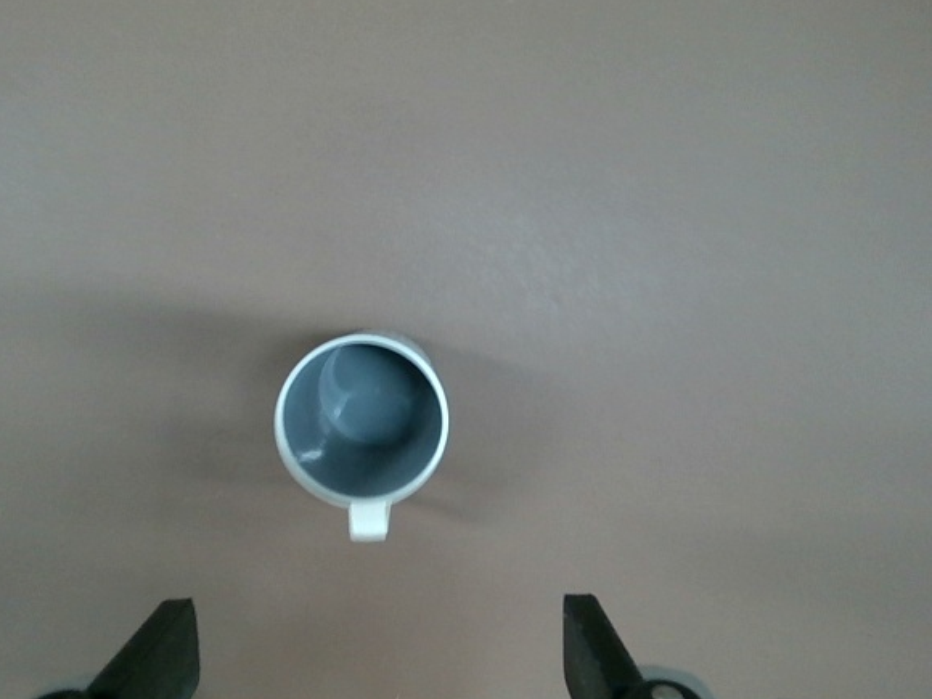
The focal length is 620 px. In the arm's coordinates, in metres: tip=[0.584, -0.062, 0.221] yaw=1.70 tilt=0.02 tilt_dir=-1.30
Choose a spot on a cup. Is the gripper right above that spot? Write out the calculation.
Cup: pixel (363, 421)
Where the gripper would land: (406, 445)
Gap right in the picture ≈ -0.027 m
Gap up in the picture ≈ 0.011 m
Picture right, in the arm's axes = (cos(yaw), sin(yaw)) = (cos(1.70), sin(1.70)) = (-0.129, 0.992)
Picture up, in the arm's axes = (-sin(yaw), cos(yaw)) = (-0.992, -0.129)
Move = gap right · picture right + gap up · picture up = -0.027 · (-0.129, 0.992) + 0.011 · (-0.992, -0.129) = (-0.007, -0.028) m
New position = tip + move = (0.584, -0.062) + (-0.007, -0.028) = (0.577, -0.090) m
Distance to move = √((-0.007)² + (-0.028)²) = 0.029 m
Lined up (within 0.02 m)? 0.029 ≥ 0.02, so no
